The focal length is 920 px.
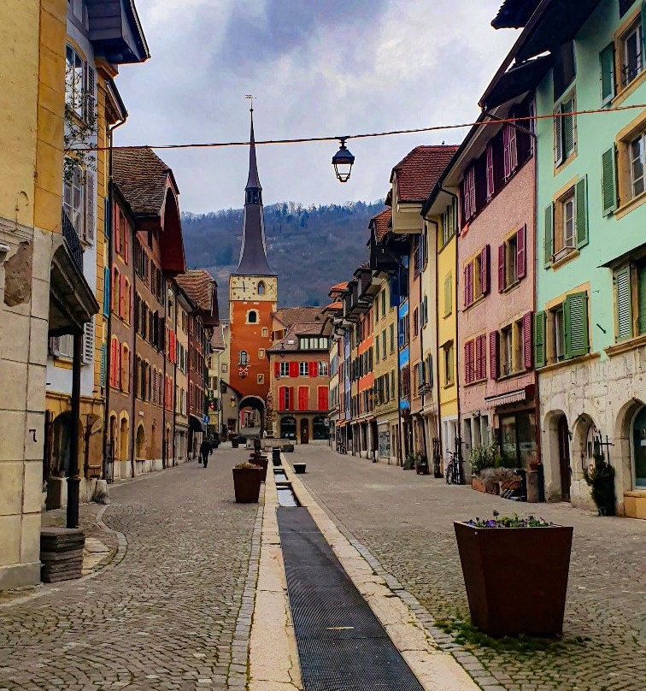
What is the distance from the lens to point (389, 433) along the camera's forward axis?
52.2 meters

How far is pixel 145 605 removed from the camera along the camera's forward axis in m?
8.22

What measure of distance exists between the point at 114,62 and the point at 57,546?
1886cm

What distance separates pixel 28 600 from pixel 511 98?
18.4 meters

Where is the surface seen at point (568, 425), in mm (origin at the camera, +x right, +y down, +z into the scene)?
(5499, 1788, 20484)

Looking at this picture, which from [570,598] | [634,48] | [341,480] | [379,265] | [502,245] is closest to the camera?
[570,598]

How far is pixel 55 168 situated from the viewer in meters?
10.0

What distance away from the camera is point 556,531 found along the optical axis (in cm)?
652

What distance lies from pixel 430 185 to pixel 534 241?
15.5 m

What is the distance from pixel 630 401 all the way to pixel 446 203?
18.8 m

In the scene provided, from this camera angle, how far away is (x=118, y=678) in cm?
562

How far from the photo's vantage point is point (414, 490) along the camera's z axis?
86.0ft

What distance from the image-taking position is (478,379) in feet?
96.0

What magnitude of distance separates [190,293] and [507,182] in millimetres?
38733

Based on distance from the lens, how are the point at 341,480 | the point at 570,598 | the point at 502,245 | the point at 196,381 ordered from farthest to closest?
the point at 196,381
the point at 341,480
the point at 502,245
the point at 570,598

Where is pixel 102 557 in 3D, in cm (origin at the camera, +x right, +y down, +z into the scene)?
(-282, 270, 1169)

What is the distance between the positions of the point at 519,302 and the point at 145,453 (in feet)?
72.1

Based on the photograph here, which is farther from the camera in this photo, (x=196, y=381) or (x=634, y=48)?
(x=196, y=381)

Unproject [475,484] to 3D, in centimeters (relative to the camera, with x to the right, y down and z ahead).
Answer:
(448, 408, 2686)

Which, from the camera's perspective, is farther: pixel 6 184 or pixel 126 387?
pixel 126 387

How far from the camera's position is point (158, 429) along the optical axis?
45.9 meters

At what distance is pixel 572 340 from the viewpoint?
19594mm

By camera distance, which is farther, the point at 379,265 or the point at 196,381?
the point at 196,381
